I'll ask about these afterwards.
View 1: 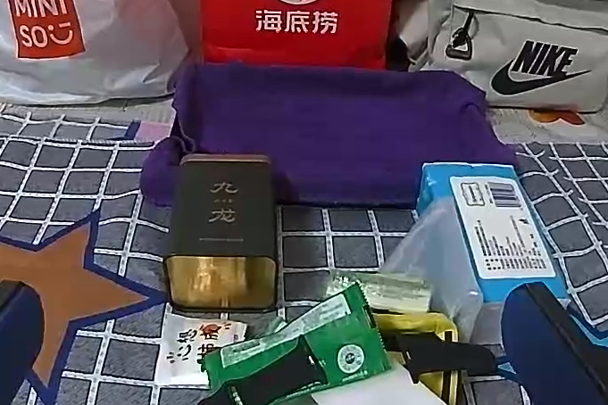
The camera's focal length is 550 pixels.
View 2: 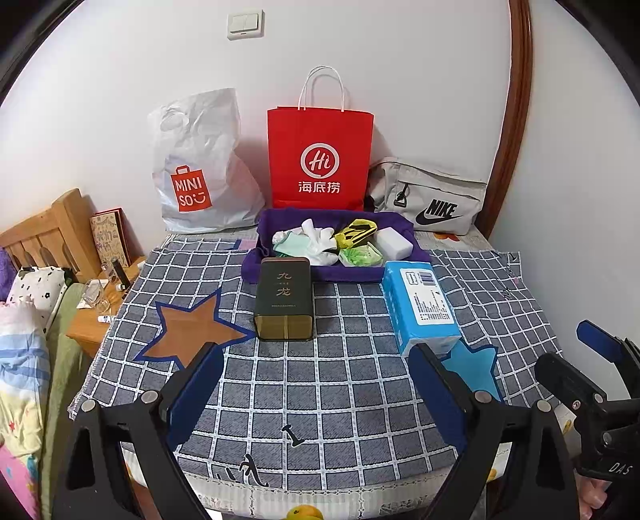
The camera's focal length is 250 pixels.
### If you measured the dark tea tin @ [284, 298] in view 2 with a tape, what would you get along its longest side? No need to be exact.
0.13 m

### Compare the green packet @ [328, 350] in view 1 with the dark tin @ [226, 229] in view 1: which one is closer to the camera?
the green packet

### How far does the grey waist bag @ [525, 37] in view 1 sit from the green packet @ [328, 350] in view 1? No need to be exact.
0.49 m

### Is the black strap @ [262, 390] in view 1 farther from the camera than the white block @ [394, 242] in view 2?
no

